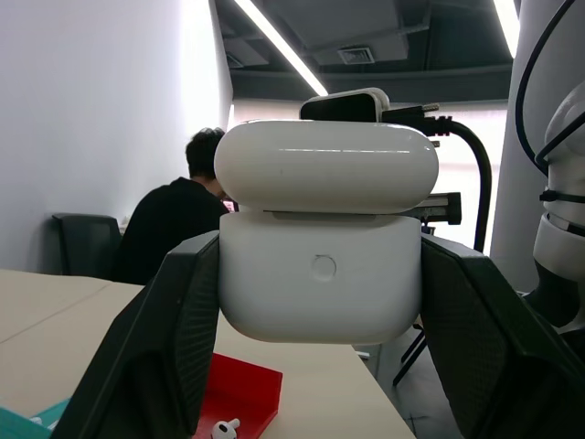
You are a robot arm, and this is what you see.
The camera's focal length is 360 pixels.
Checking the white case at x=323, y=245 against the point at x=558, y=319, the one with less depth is the white case at x=323, y=245.
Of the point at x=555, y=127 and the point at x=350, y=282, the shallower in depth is the point at x=350, y=282.
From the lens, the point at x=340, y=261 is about 8.3 centimetres away.
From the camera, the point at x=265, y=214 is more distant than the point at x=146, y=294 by 2.2 centimetres.
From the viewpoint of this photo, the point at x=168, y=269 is 7.6 centimetres away.
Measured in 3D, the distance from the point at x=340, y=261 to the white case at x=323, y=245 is 0.5 centimetres.
